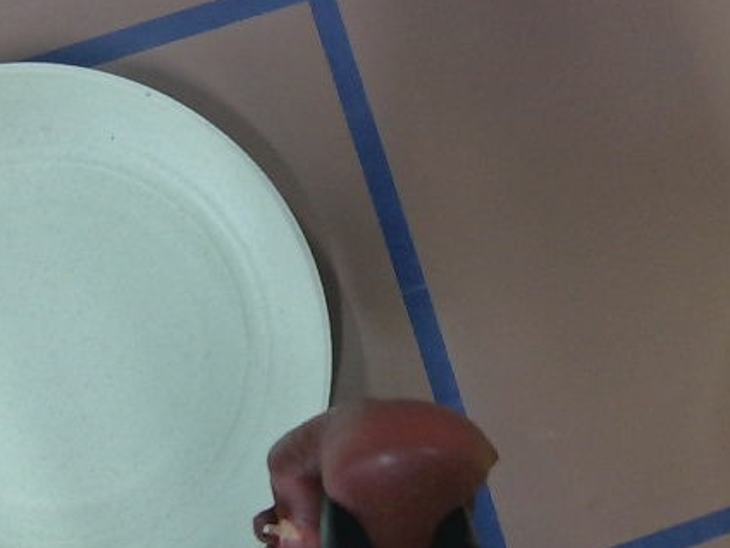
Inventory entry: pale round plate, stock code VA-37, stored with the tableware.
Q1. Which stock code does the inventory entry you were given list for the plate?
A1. VA-37

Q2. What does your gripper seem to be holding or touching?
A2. It seems to be holding a shiny, dark reddish-brown object with a rounded top.

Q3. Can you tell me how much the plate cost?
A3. No, I can't tell the plate's price from a photo.

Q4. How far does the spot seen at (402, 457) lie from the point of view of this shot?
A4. 143 millimetres.

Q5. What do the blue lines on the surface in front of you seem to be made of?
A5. They seem to be strips of adhesive tape.

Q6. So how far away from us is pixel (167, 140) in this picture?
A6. 271 millimetres.

